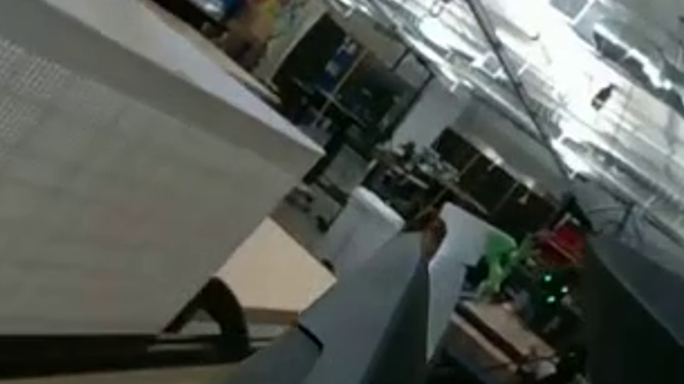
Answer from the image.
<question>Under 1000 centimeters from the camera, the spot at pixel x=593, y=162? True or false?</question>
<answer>True</answer>
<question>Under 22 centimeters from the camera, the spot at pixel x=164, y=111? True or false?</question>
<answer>False</answer>
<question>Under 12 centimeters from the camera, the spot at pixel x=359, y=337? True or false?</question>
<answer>True</answer>
